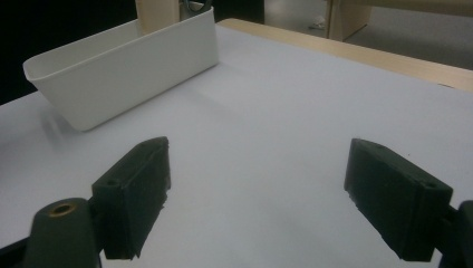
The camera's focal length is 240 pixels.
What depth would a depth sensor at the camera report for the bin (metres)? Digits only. 0.338
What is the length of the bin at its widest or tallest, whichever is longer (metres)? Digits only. 0.259
